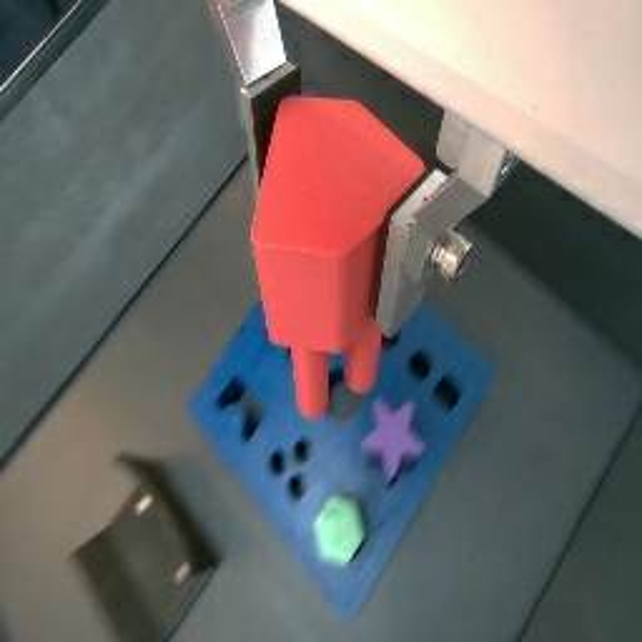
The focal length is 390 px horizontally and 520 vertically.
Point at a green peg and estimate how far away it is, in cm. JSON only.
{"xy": [342, 525], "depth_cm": 32.5}
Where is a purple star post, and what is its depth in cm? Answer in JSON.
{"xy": [394, 435], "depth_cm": 28.8}
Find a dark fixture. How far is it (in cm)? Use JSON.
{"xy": [141, 552], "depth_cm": 43.7}
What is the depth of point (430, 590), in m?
0.390
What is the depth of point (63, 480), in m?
0.481
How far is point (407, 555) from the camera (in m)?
0.401
